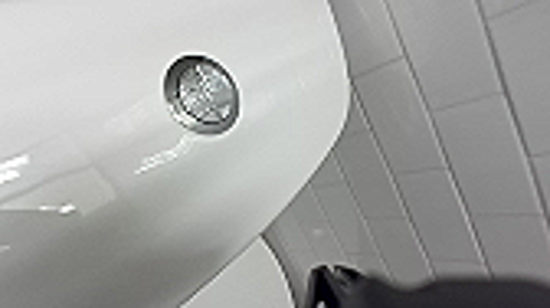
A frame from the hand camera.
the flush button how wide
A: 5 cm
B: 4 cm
A
